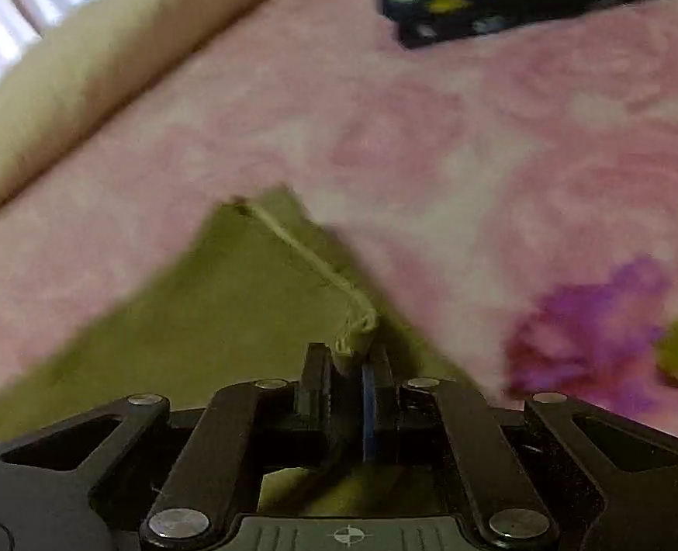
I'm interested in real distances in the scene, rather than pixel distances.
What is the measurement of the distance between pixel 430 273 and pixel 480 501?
154 millimetres

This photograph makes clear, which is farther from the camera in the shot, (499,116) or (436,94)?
(436,94)

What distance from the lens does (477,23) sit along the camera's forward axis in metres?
0.32

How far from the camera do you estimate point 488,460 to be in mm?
73

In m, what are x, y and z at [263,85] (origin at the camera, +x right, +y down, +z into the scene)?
(-0.062, -0.152, 0.450)

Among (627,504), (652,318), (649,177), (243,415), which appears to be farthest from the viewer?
(649,177)

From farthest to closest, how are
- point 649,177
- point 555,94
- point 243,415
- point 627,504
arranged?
point 555,94, point 649,177, point 243,415, point 627,504

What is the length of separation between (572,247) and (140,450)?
15.7 centimetres

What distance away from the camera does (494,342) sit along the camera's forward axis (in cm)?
17.8

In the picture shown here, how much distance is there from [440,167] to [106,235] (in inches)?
10.32

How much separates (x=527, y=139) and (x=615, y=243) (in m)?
0.08

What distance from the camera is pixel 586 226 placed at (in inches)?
7.44

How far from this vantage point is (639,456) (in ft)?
0.24

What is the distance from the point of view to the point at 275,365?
17.5 centimetres

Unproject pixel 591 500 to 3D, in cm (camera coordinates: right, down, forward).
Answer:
(3.1, 2.9, 6.4)

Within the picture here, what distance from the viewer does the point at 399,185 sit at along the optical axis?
10.25 inches

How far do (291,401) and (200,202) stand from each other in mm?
274

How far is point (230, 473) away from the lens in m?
0.07

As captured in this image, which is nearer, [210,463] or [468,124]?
[210,463]

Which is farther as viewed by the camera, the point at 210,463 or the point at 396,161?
the point at 396,161

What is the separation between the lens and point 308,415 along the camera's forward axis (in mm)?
99

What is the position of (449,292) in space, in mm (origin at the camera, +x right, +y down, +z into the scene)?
(39, 6, 203)

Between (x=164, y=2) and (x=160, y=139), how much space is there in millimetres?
238
